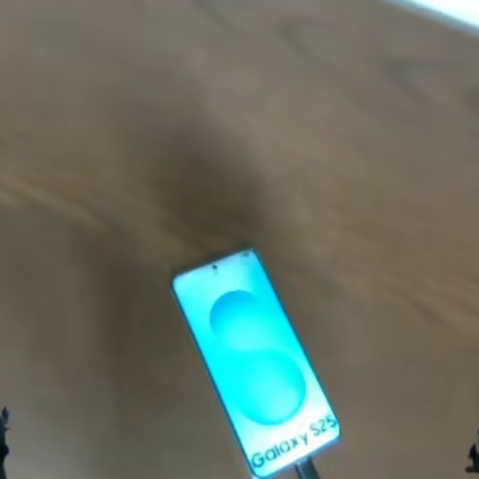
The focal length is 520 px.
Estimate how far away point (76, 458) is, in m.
0.311
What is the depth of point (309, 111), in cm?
45.9
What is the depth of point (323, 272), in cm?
40.2
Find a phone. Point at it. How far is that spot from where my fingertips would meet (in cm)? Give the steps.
Where the fingertips would meet: at (235, 431), depth ≈ 9.5 cm
Phone: at (270, 391), depth ≈ 34.8 cm
Forward = object depth − fingertip depth = 34.8 − 9.5 = 25.3 cm
Right of the fingertips ≈ 2.1 cm
Down from the fingertips ≈ 6.2 cm
Distance = √(forward² + right² + down²) = √(25.3² + 2.1² + 6.2²) = 26.1 cm
